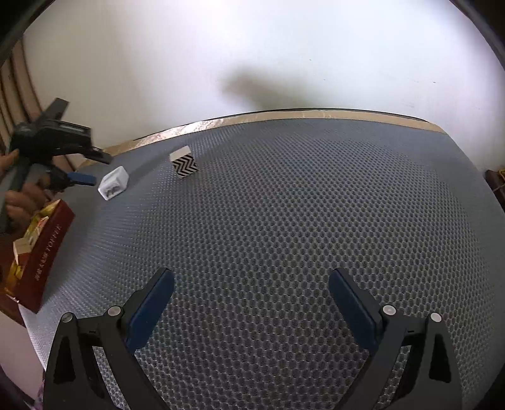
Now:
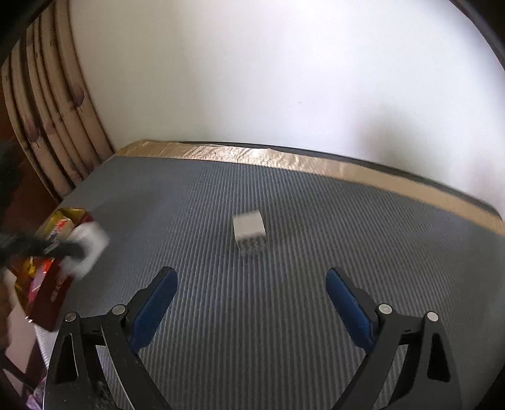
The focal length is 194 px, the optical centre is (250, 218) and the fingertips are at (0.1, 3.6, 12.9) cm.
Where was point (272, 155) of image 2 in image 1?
[202, 124]
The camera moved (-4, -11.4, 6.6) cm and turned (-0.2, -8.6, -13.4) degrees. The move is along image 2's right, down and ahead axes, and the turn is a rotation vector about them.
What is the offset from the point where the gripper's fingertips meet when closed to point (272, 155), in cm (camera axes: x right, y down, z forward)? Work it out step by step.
Match in image 1: (202, 124)
Lens distortion: too large to triangulate
Depth ≈ 28.8 cm
Right of the camera ≈ 3.4 cm
Down from the camera ≈ -9.7 cm
Offset = (right, down, depth) - fingertips = (3.4, -9.7, 28.8) - (0.1, 3.6, 12.9) = (3.3, -13.3, 15.9) cm
Between the fingers? no
